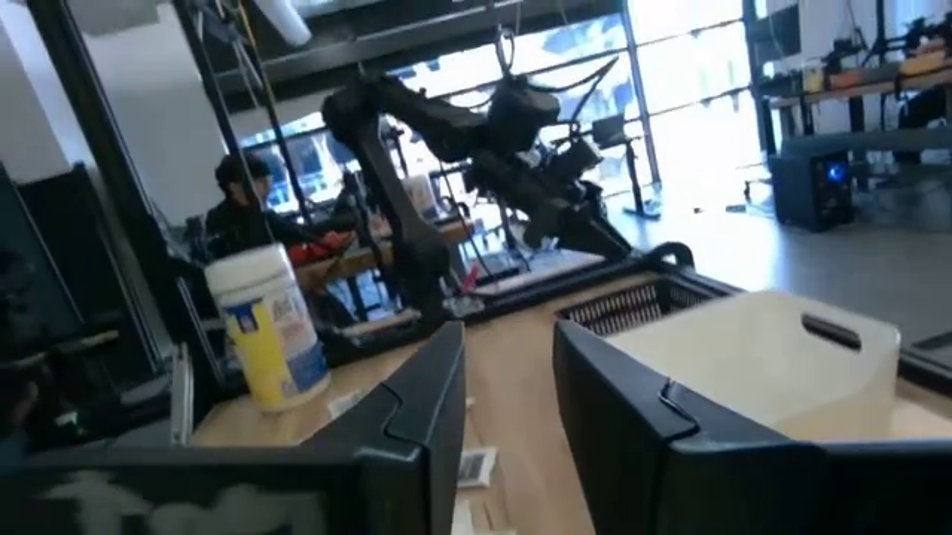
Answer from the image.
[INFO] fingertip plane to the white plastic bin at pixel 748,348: 0.29 meters
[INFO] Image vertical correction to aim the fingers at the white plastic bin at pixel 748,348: Down
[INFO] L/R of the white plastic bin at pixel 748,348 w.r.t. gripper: Right
